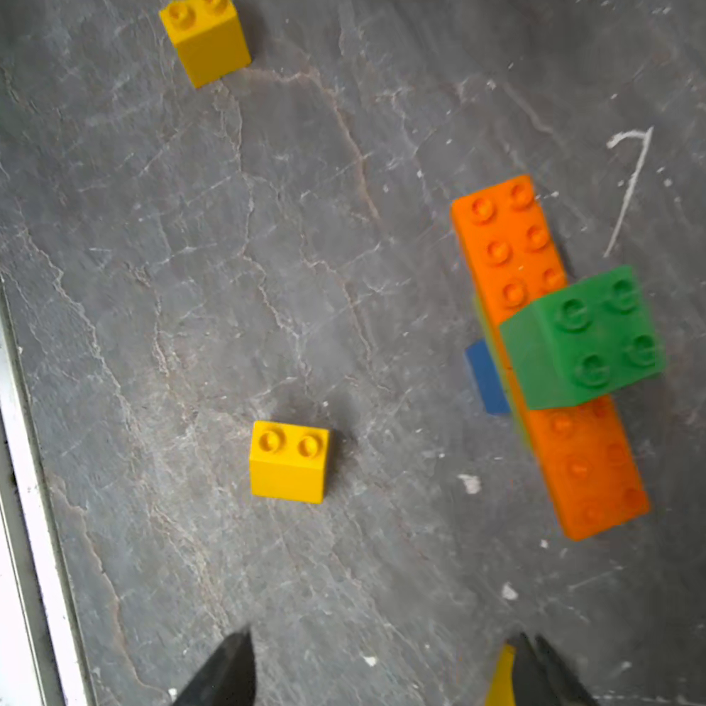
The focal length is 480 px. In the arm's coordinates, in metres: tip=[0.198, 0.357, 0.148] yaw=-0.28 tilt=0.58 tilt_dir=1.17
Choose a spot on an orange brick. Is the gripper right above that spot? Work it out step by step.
Orange brick: at (580, 443)
Going straight down, the gripper lands at: (372, 531)
Error right in the picture: about 0.075 m
Error up in the picture: about 0.040 m
Picture right, in the arm's axes = (cos(yaw), sin(yaw)) = (cos(-0.28), sin(-0.28)) = (0.961, -0.276)
Picture up, in the arm's axes = (-sin(yaw), cos(yaw)) = (0.276, 0.961)
Move = error right * picture right + error up * picture up = 0.075 * (0.961, -0.276) + 0.040 * (0.276, 0.961) = (0.083, 0.018) m
Target = tip + move = (0.198, 0.357) + (0.083, 0.018) = (0.281, 0.375) m
Length of the move = sqrt(0.083^2 + 0.018^2) = 0.085 m
Lined up (within 0.02 m)? 0.085 >= 0.02, so no
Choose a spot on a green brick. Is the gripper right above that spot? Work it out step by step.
Green brick: at (580, 340)
Going straight down, the gripper lands at: (372, 531)
Error right in the picture: about 0.058 m
Error up in the picture: about 0.069 m
Picture right, in the arm's axes = (cos(yaw), sin(yaw)) = (cos(-0.28), sin(-0.28)) = (0.961, -0.276)
Picture up, in the arm's axes = (-sin(yaw), cos(yaw)) = (0.276, 0.961)
Move = error right * picture right + error up * picture up = 0.058 * (0.961, -0.276) + 0.069 * (0.276, 0.961) = (0.075, 0.050) m
Target = tip + move = (0.198, 0.357) + (0.075, 0.050) = (0.273, 0.407) m
Length of the move = sqrt(0.075^2 + 0.050^2) = 0.090 m
Lined up (within 0.02 m)? 0.090 >= 0.02, so no
